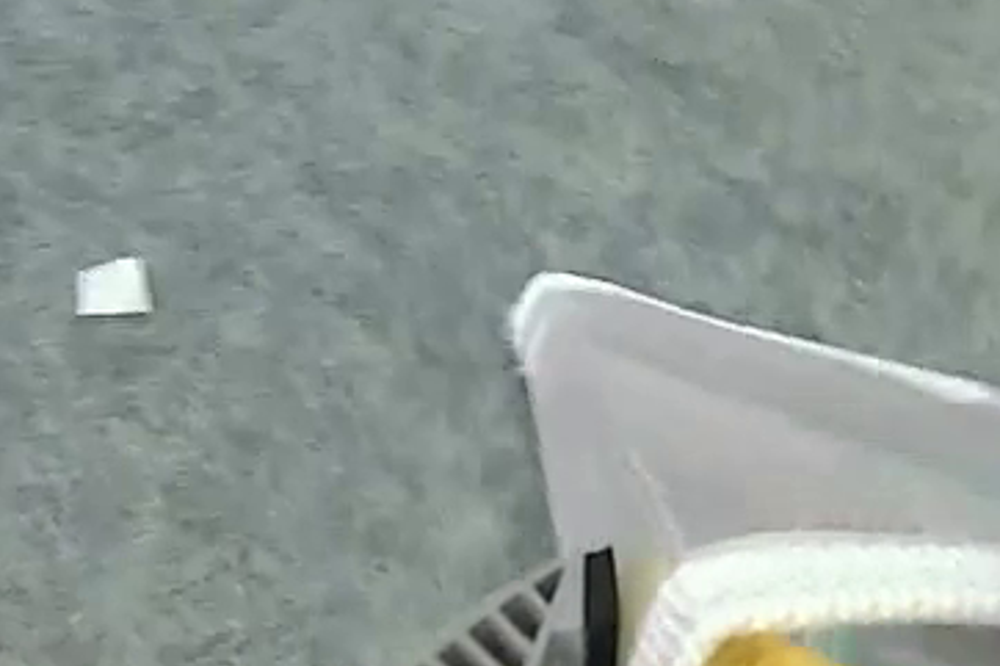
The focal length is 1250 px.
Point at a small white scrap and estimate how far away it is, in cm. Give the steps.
Location: (114, 288)
Opposite edges: (77, 290), (151, 285)
Size in the image = sqrt((151 - 77)^2 + (290 - 285)^2) = 74 px
True size ≈ 1.6 cm
Distance from the camera = focal length * true size / size in the image = 1250 * 1.6 / 74 = 27.0 cm
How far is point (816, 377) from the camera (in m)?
0.31
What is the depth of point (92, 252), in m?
0.29
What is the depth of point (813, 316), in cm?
32.5
